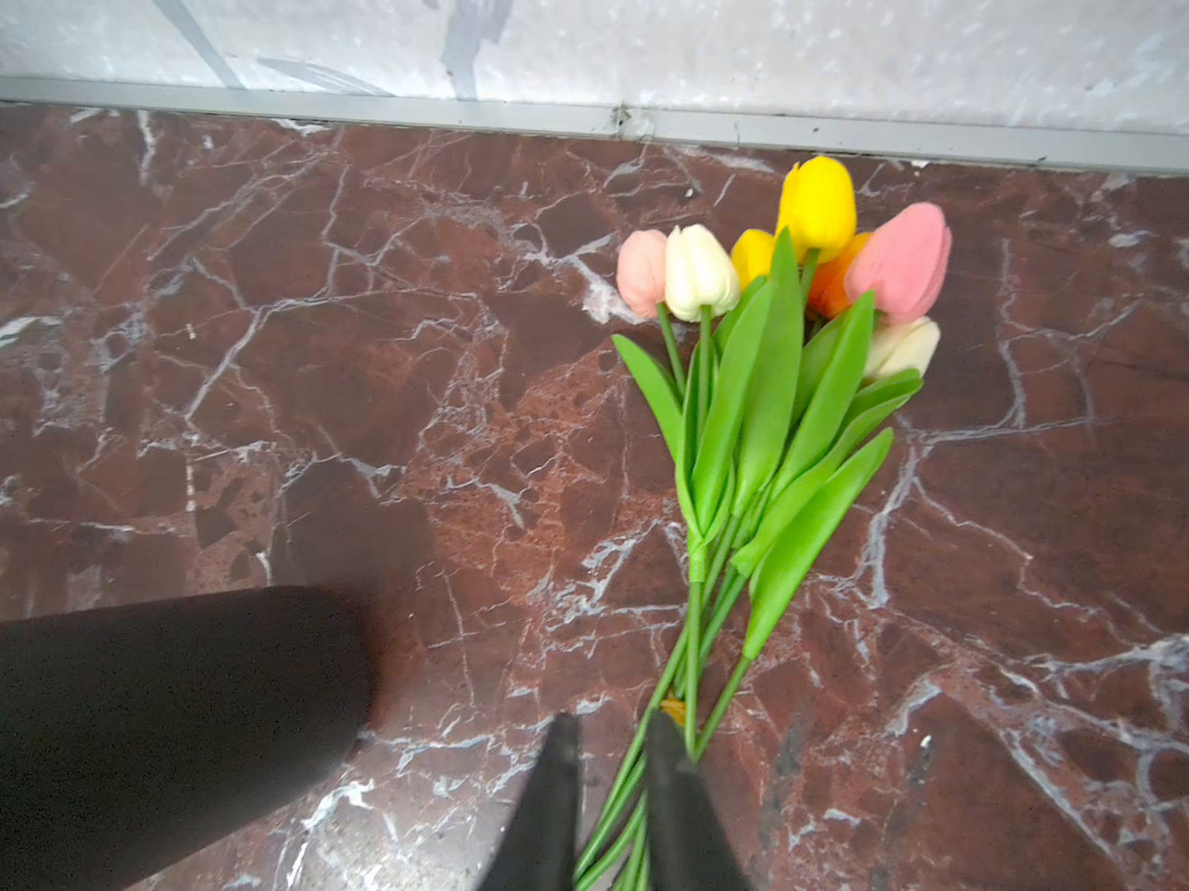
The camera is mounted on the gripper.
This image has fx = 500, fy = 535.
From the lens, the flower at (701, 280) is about 0.230 m away.
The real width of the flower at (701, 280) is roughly 0.033 m.
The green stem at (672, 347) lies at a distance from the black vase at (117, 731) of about 0.252 m.
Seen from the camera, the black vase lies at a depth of 0.154 m.
